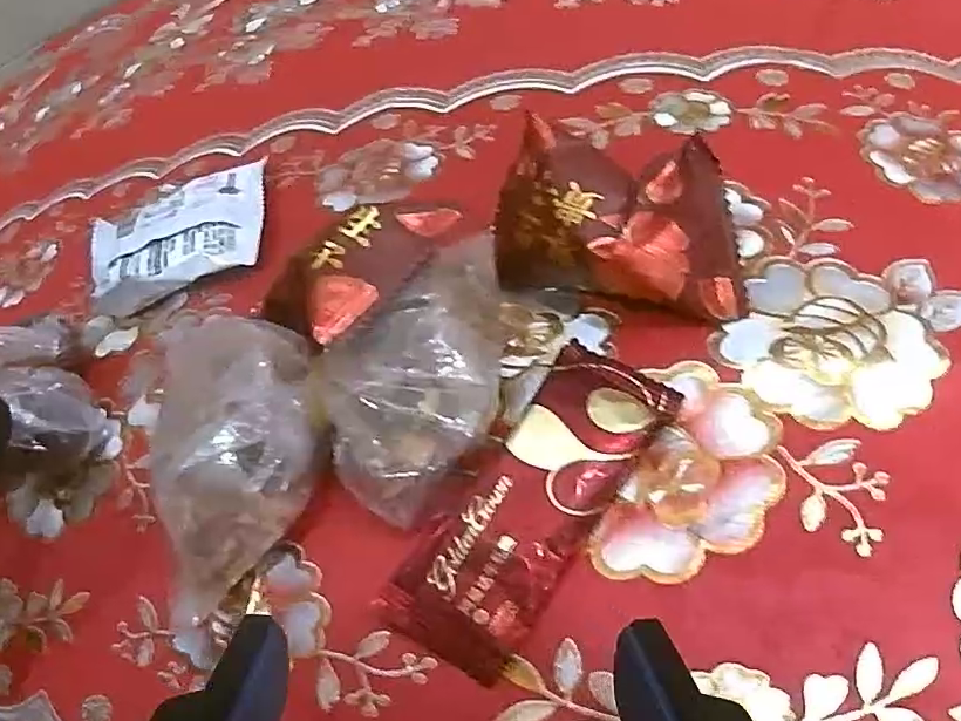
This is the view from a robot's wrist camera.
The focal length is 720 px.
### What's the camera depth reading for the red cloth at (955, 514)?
Approximately 13.9 centimetres.

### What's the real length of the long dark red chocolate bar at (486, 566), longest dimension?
Approximately 8.5 centimetres.

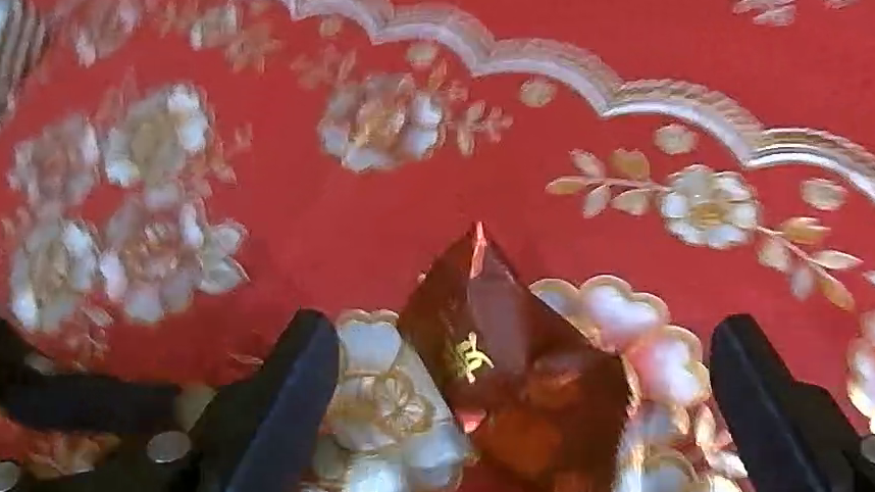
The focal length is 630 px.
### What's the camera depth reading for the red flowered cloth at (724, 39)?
Approximately 22.4 centimetres.

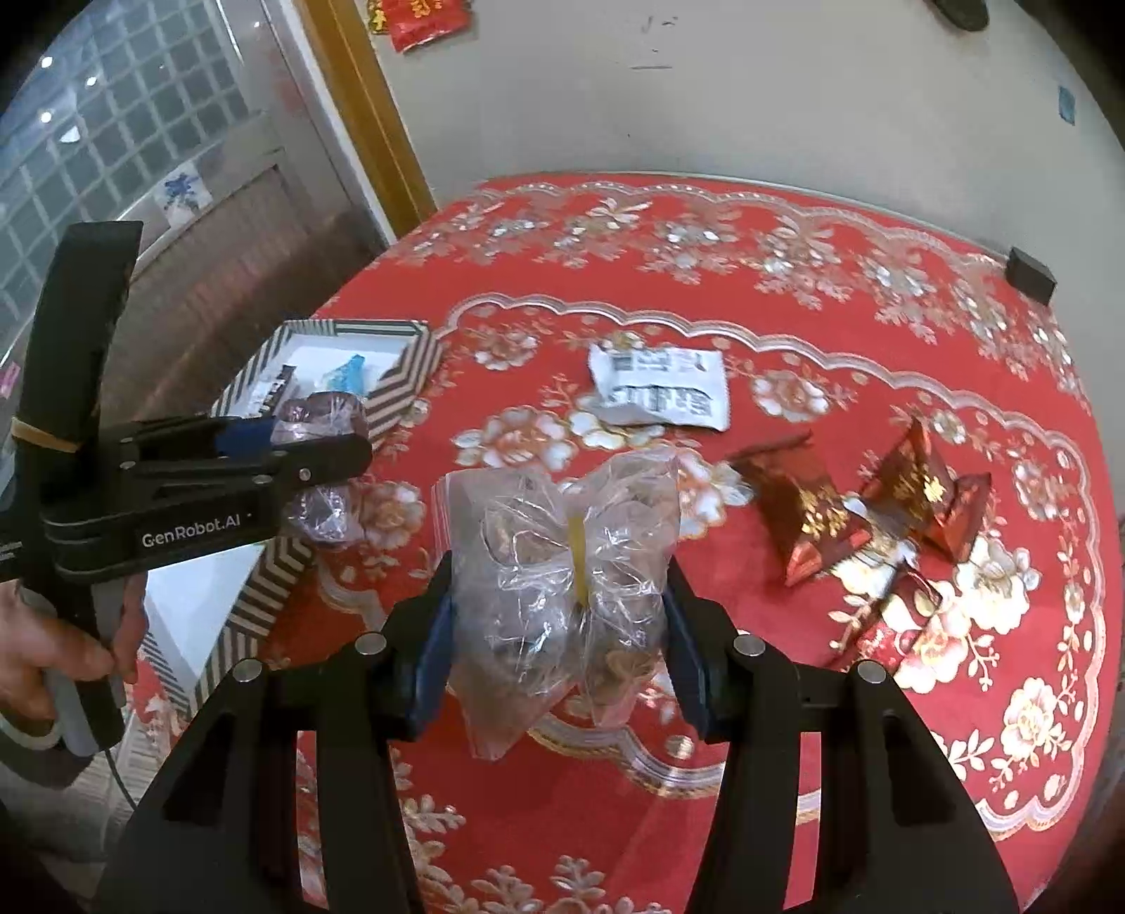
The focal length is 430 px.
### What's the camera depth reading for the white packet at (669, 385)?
Approximately 23.9 centimetres.

